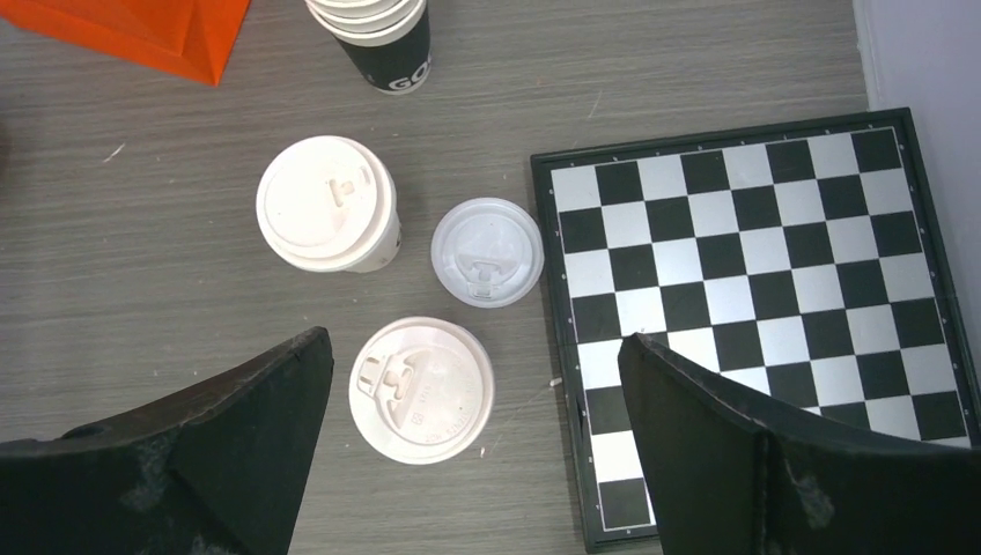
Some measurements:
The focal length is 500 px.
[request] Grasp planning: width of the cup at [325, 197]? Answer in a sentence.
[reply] Side to side, the width of the cup at [325, 197] is about 9.0 cm.
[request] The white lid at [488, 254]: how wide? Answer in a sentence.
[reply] To grasp the white lid at [488, 254], the gripper must open about 9.1 cm.
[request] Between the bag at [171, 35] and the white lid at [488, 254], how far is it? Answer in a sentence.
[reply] A straight line from the white lid at [488, 254] to the bag at [171, 35] would be 30.5 cm long.
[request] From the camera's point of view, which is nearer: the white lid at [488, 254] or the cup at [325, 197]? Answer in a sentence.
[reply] For the white lid at [488, 254] versus the cup at [325, 197], closer to the camera is the cup.
